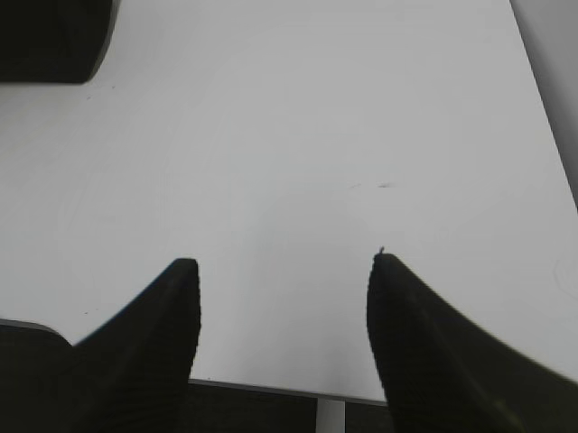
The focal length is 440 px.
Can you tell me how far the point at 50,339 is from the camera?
1.014 ft

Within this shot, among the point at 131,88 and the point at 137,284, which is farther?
the point at 131,88

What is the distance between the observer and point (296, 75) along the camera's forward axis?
0.455m

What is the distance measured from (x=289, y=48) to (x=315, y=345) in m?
0.309

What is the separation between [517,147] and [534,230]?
0.089 m

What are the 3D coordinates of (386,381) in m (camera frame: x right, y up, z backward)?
(0.023, -0.043, -0.106)

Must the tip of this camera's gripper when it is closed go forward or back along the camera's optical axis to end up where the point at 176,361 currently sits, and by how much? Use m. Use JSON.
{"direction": "back", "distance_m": 0.024}

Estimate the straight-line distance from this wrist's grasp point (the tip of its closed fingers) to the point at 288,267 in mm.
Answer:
227

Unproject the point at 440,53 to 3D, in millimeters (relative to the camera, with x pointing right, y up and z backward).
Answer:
(163, 160, -487)

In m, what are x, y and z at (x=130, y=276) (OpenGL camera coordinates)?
(-0.121, -0.057, -0.334)

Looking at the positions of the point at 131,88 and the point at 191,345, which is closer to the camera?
the point at 191,345

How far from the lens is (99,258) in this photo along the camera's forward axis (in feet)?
1.115

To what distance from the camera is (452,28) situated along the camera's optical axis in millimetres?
510

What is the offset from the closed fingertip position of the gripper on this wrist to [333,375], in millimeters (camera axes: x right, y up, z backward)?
(31, -96, -187)

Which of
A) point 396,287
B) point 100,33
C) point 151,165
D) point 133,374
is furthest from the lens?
point 100,33

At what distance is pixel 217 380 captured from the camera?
302 millimetres

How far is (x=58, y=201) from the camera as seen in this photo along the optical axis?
0.362 metres

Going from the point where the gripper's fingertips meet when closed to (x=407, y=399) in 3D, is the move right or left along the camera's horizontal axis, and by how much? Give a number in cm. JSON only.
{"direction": "right", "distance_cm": 2.5}

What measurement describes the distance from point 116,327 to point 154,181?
30.9 centimetres

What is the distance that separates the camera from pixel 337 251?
0.356 meters

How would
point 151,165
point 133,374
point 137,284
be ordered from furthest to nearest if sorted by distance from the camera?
point 151,165 > point 137,284 > point 133,374

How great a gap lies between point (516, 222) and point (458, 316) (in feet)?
1.095

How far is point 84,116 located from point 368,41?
303mm

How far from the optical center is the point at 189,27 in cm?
47.9

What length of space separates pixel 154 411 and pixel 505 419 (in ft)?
0.192

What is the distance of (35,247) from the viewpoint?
0.341 m

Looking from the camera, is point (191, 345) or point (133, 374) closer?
point (133, 374)
